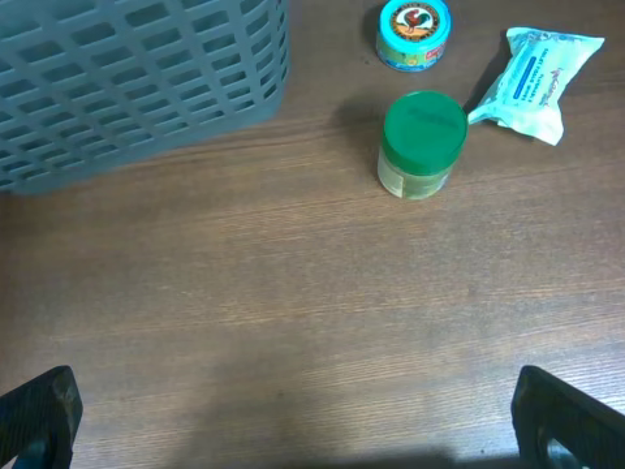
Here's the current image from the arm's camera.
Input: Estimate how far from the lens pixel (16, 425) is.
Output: 72 mm
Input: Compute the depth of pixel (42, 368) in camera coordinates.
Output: 395 mm
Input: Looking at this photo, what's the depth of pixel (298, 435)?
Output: 361 mm
